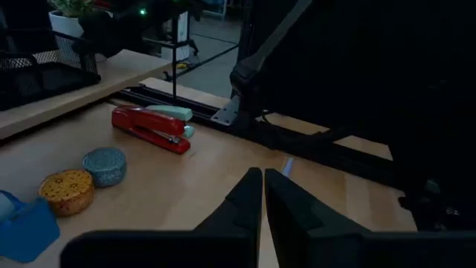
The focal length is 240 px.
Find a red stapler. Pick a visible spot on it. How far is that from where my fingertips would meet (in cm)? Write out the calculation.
Where the fingertips would meet: pixel (262, 178), depth ≈ 11.0 cm
Red stapler: pixel (149, 125), depth ≈ 49.1 cm
Forward = object depth - fingertip depth = 49.1 - 11.0 = 38.1 cm
Right of the fingertips ≈ -19.4 cm
Down from the fingertips ≈ -4.1 cm
Straight-line distance = √(forward² + right² + down²) = √(38.1² + (-19.4)² + (-4.1)²) = 43.0 cm
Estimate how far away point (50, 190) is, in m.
0.315
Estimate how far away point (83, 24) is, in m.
0.322
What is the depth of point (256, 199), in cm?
7.3
